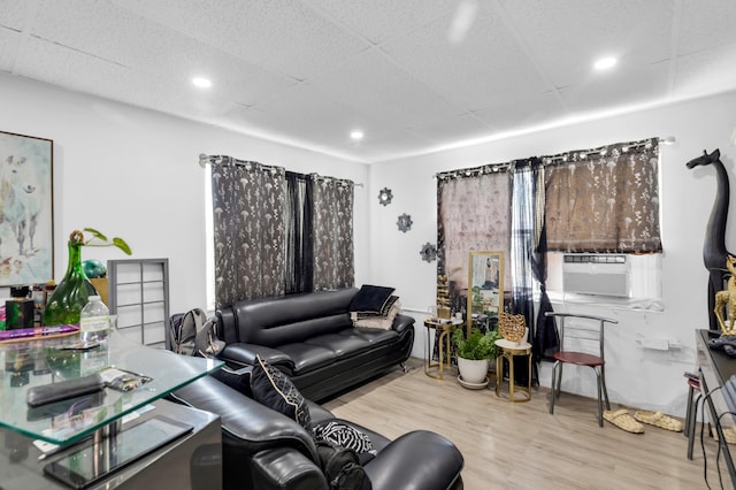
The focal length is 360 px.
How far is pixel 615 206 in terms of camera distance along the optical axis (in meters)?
3.30

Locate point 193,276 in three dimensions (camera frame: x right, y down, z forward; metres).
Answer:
(-1.64, 0.30, 3.40)

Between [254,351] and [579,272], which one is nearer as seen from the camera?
[254,351]

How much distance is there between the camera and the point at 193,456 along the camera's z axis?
2.97 ft

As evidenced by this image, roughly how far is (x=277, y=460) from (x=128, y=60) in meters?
2.47

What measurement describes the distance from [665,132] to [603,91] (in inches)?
32.6

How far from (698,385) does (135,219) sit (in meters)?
4.51

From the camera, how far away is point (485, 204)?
4098mm

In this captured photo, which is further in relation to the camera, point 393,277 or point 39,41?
point 393,277

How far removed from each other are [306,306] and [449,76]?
2646 mm

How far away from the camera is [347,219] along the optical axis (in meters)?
4.83

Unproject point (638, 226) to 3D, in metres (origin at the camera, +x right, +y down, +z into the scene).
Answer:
(2.39, -0.17, 3.18)

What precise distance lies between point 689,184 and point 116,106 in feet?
15.5

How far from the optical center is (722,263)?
2736 mm

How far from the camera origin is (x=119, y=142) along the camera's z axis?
9.57 feet

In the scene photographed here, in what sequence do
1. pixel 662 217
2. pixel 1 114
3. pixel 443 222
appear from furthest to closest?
1. pixel 443 222
2. pixel 662 217
3. pixel 1 114

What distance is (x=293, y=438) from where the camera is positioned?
115 cm

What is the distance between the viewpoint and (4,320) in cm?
138

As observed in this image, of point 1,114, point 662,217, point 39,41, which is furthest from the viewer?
point 662,217

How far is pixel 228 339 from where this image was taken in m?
3.31

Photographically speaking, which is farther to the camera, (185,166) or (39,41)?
(185,166)

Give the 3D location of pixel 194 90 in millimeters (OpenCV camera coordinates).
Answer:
(-1294, -1156, 2693)

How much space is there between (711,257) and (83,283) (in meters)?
4.05
